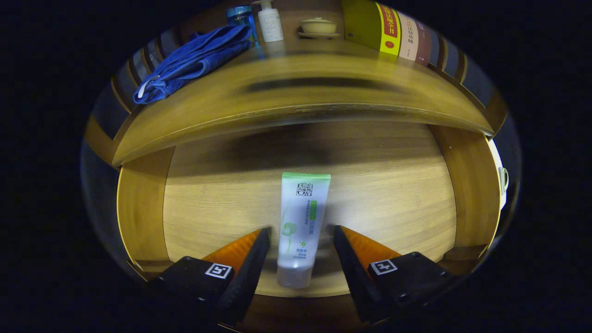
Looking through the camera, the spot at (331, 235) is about 14.4 centimetres away.
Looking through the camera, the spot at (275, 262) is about 13.4 centimetres away.
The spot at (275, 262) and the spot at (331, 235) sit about 7.4 centimetres from each other.
